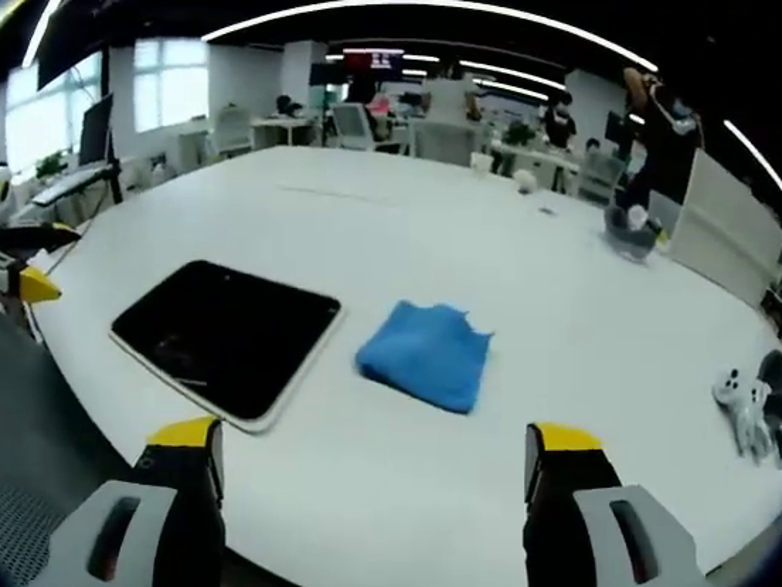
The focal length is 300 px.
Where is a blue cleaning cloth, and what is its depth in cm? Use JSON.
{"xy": [425, 352], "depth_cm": 23.2}
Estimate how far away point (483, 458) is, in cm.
17.3
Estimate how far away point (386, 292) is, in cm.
32.9
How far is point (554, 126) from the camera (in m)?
2.913
